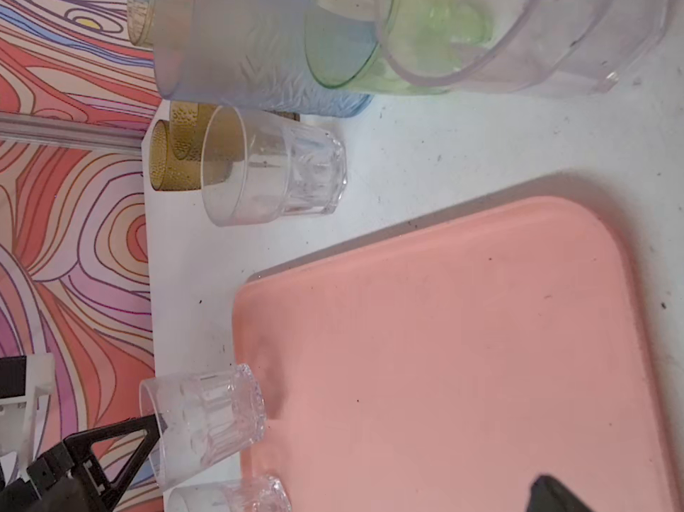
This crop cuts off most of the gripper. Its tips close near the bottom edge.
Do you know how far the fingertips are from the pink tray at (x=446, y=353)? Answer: roughly 19.9cm
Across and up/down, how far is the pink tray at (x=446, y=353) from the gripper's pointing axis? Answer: 8.8cm to the right, 9.3cm down
